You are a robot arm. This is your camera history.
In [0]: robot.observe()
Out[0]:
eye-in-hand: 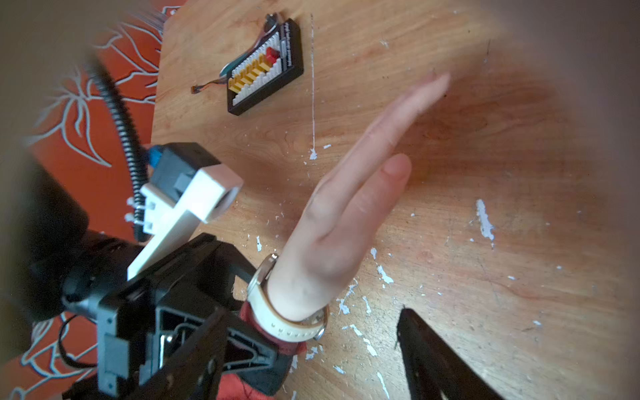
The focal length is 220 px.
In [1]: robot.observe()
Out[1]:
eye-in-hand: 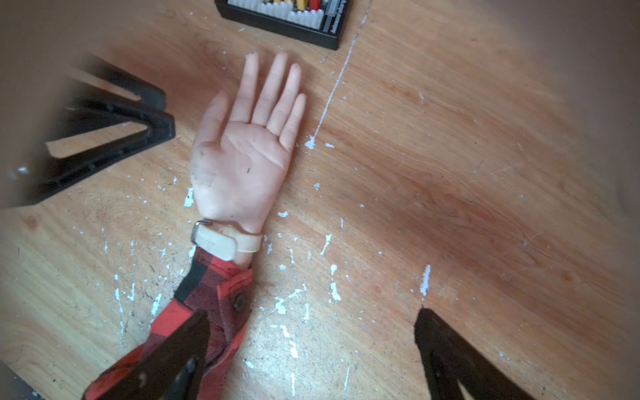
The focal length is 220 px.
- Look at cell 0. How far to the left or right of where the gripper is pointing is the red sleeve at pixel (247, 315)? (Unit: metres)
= left by 0.043
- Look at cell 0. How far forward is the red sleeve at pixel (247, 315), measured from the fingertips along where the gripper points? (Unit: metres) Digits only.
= 0.034
